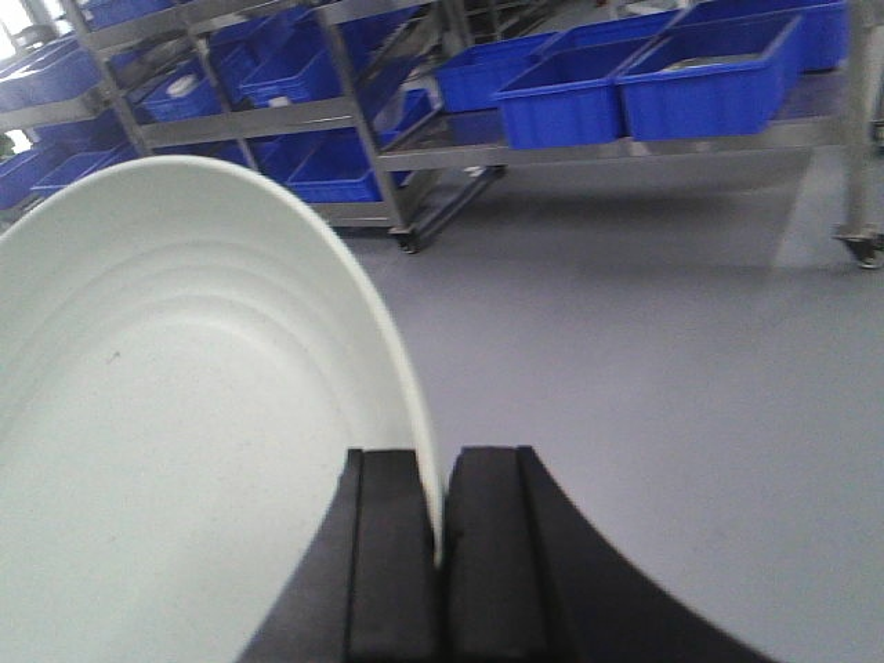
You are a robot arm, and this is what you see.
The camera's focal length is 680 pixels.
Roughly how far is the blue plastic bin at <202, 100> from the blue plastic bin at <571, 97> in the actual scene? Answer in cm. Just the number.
176.7
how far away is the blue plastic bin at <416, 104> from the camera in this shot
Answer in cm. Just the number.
282.7
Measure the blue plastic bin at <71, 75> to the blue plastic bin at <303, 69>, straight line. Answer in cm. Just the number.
142.0
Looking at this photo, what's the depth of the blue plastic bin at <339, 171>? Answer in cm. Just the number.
299.8
